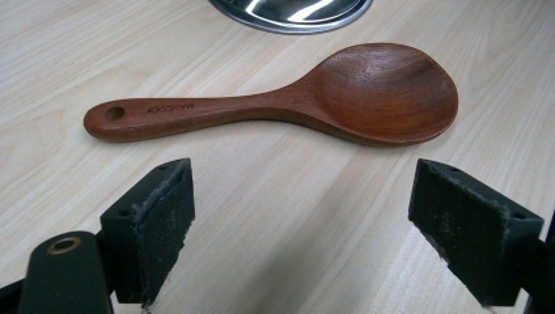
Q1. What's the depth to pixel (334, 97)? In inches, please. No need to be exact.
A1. 7 in.

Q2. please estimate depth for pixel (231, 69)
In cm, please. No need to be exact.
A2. 19 cm.

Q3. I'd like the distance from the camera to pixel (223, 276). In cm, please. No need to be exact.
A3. 13 cm.

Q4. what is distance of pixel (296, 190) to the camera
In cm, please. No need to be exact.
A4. 15 cm.

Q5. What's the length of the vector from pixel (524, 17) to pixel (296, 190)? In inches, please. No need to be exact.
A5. 10 in.

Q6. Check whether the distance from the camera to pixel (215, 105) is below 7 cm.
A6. No.

